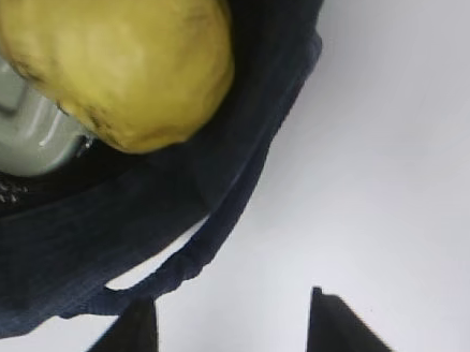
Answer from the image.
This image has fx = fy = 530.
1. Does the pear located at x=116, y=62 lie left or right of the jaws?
Left.
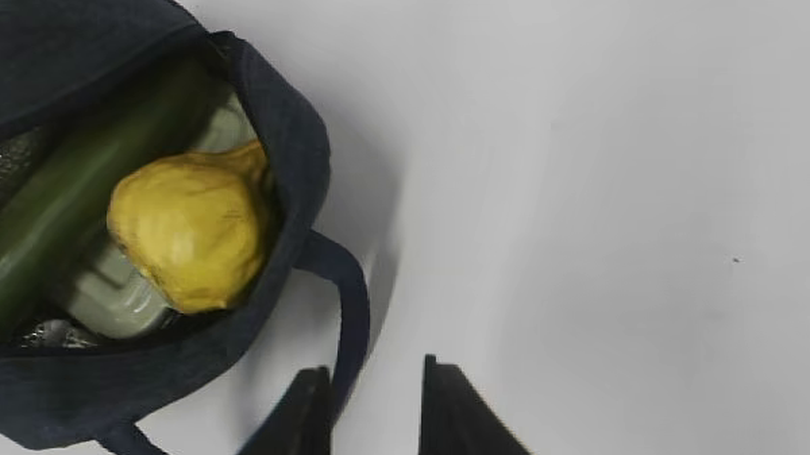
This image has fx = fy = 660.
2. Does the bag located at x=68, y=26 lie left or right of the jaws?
Left.
